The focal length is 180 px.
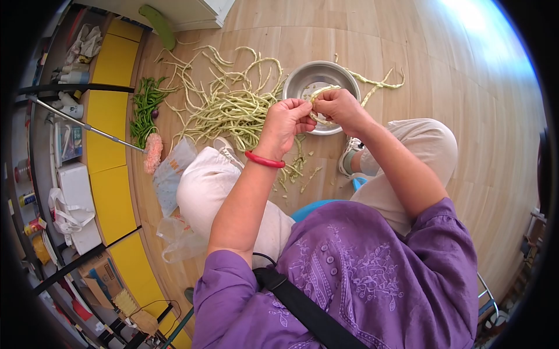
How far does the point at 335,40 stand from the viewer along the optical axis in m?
0.595

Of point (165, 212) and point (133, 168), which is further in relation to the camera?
point (133, 168)

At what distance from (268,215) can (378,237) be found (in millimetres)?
250

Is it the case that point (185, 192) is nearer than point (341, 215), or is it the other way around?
point (185, 192)

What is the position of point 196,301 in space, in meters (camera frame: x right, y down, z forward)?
(-0.119, 0.190, 0.191)

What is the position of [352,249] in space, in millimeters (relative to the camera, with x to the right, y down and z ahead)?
(127, 133, 270)

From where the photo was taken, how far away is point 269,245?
1.238ft

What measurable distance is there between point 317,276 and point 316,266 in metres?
0.019

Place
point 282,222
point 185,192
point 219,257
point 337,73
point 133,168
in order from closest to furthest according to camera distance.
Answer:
point 219,257 < point 185,192 < point 282,222 < point 337,73 < point 133,168

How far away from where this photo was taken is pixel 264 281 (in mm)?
275

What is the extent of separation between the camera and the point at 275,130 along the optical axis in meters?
0.285

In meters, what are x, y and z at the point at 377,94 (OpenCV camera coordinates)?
(0.418, -0.329, 0.613)

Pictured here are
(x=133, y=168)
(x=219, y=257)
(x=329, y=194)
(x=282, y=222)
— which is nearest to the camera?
(x=219, y=257)

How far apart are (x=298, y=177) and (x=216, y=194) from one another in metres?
0.458

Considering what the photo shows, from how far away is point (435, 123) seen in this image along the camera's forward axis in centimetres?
24.6

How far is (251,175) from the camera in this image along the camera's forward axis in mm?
291

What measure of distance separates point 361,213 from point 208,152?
0.449 metres

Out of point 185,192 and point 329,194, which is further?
point 329,194

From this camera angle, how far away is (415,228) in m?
0.235

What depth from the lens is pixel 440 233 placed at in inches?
6.75

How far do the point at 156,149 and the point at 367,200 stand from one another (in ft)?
3.144

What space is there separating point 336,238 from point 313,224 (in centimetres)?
11.6

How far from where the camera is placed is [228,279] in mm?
219
